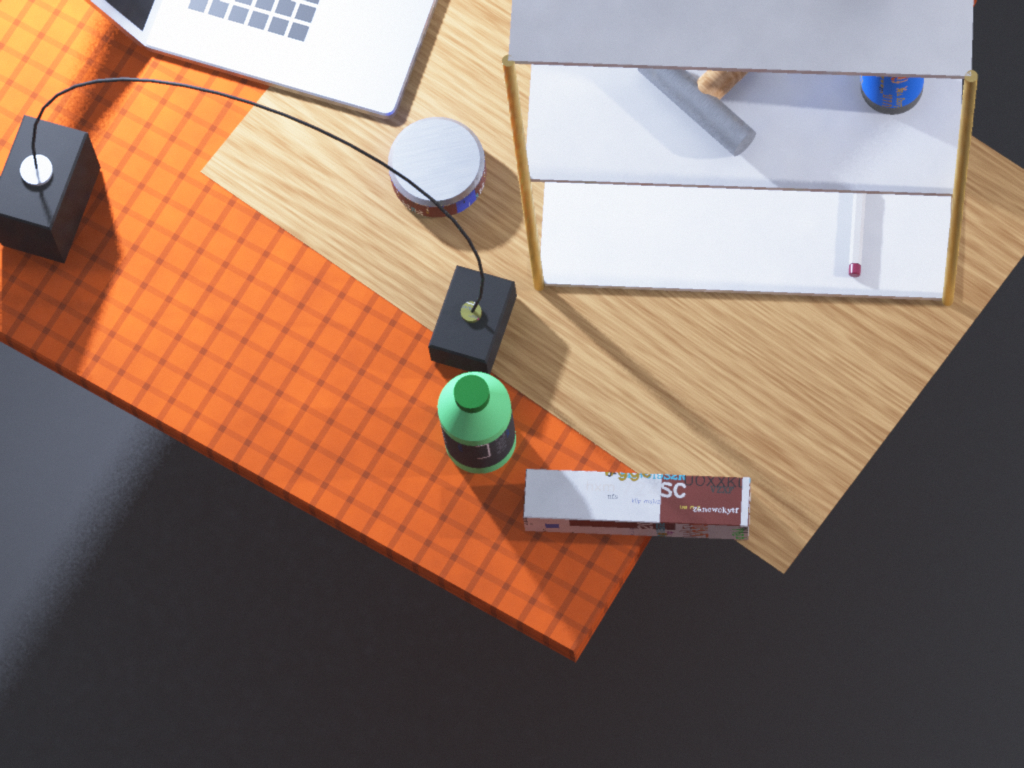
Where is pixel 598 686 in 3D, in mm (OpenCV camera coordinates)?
(88, 307, 4588)

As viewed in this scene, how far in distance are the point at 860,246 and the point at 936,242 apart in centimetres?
6.7

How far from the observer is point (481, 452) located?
3.85m

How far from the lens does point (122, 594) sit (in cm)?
464.8

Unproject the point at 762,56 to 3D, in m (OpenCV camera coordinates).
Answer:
(0.193, -0.252, 3.479)

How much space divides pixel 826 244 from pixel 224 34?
57.2 centimetres

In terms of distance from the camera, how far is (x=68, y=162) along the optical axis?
3.93m

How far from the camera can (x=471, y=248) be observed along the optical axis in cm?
379.2

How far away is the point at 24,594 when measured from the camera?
4654mm

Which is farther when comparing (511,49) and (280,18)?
(280,18)

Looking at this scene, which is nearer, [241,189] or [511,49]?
[511,49]

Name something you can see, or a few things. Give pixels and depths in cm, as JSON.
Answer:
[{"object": "can", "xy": [438, 166], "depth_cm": 396.0}, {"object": "pencil", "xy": [857, 235], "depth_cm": 393.8}]

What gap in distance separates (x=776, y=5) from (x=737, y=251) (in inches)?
19.29

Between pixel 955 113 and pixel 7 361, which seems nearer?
pixel 955 113

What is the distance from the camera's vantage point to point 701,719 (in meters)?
4.57

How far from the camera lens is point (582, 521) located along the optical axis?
3846mm

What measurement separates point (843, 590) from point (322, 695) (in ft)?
1.78

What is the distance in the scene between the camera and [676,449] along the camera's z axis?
3899mm
